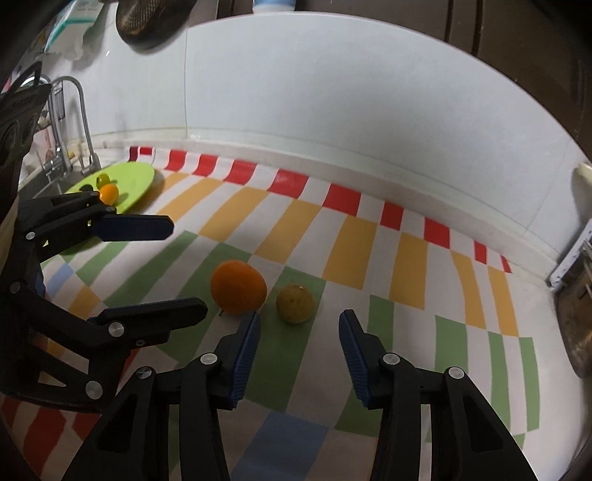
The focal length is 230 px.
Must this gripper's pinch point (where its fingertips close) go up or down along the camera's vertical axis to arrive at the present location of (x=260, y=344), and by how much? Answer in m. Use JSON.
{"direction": "down", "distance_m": 0.026}

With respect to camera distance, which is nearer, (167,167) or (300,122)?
(300,122)

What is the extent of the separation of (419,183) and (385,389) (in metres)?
0.276

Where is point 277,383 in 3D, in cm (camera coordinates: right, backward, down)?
(-1.4, -13.0, 8.3)

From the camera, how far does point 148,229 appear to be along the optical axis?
0.127 meters

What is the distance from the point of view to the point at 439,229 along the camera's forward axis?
26.3 cm

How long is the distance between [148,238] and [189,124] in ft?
0.933

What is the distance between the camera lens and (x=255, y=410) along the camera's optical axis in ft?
0.378

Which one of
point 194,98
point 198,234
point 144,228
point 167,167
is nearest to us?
point 144,228

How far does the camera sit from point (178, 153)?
0.322 meters

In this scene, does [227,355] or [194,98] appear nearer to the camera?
[227,355]

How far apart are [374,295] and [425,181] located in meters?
0.180

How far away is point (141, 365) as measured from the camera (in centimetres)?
11.9

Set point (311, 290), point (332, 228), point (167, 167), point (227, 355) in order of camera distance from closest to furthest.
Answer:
point (227, 355) < point (311, 290) < point (332, 228) < point (167, 167)

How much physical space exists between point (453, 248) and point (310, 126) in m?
0.245

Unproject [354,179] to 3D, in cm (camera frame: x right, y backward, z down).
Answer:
(7.1, -27.9, -9.8)

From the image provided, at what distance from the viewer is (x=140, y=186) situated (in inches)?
9.90

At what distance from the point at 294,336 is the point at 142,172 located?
327 mm

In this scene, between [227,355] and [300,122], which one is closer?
[227,355]

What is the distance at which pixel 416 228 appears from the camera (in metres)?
0.263

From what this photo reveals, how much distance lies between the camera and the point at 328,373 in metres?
0.139

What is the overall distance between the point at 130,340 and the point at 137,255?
156 millimetres

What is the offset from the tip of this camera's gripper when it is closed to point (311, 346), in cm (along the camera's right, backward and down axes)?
(0.7, -2.3, 2.8)

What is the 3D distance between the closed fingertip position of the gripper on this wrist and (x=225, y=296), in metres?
0.054

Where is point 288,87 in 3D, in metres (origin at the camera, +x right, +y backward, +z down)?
(-0.015, -0.233, -0.214)

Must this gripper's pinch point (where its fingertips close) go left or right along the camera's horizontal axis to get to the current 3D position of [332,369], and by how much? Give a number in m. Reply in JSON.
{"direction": "right", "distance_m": 0.021}

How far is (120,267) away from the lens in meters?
0.174
